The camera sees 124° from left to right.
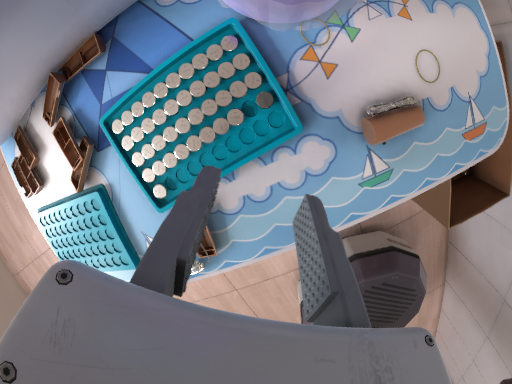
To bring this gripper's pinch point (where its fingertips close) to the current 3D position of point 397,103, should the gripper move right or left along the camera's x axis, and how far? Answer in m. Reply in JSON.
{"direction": "right", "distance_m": 0.101}

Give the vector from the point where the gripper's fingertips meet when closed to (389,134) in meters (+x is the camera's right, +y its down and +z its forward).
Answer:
(0.092, -0.039, 0.000)

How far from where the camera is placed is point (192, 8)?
0.441 feet

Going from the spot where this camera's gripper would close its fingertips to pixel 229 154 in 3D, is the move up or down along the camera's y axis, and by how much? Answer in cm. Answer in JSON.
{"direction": "up", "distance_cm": 2.6}

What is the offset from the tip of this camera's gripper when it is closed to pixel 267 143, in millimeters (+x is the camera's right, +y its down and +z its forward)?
(6, -32, 18)

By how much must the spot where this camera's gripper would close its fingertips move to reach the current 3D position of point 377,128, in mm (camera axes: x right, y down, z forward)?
(81, -42, -2)

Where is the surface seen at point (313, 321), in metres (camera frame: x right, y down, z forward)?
(0.023, 0.052, 0.084)

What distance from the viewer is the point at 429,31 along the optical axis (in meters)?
0.128

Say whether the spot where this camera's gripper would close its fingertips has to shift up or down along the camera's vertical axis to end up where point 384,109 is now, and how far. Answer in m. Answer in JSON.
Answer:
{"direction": "up", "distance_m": 0.056}

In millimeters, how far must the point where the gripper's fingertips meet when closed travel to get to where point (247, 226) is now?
60

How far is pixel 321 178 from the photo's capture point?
18.0 cm

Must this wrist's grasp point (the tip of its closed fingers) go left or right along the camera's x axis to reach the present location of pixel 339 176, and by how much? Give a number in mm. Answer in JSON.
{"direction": "right", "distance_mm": 63}

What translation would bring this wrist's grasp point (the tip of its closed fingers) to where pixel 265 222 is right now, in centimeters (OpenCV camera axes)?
(0.6, 2.7, 4.9)

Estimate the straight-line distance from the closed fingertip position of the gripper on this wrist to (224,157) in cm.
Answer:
4.5

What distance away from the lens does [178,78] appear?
148mm

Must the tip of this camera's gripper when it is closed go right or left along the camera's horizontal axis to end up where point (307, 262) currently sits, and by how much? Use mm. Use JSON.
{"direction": "right", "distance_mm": 21}

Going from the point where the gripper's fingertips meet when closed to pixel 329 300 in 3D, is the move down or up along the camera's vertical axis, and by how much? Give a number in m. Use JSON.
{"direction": "down", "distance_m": 0.041}

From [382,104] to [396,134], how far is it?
24 mm

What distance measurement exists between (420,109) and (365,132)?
0.049 m

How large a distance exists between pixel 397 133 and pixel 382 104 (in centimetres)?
2.4
